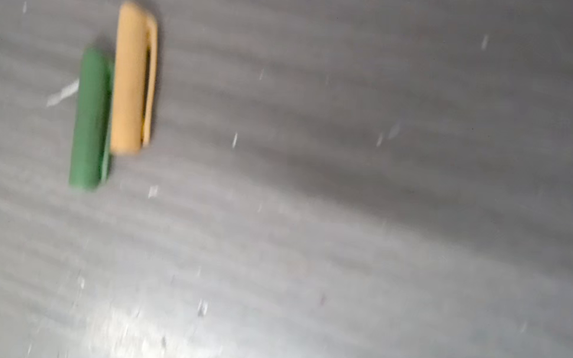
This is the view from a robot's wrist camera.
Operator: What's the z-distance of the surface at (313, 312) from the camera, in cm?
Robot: 17.1
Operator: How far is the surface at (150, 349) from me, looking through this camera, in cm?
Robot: 17.5
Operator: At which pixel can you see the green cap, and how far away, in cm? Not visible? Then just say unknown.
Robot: (91, 120), 15.7 cm
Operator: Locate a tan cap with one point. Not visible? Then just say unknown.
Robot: (133, 77)
